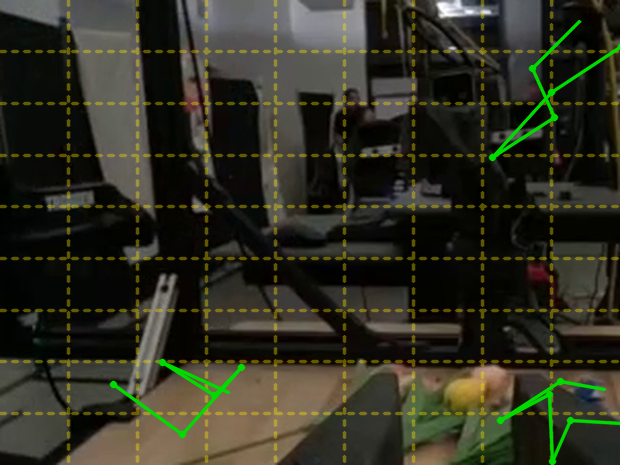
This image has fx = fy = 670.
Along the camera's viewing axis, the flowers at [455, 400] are twenty-four inches out.
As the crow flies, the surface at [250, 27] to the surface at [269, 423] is two hundred fourteen inches.
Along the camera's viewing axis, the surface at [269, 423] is twenty-four inches out.
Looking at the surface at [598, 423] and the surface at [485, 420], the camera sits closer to the surface at [598, 423].
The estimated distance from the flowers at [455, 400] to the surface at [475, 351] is six inches.
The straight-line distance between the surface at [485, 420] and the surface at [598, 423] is twenty-one inches.
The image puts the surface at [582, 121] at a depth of fifty-three inches.
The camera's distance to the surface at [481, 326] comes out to twenty-nine inches.
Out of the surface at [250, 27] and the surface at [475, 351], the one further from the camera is the surface at [250, 27].
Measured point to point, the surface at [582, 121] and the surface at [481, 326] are thirty-two inches apart.
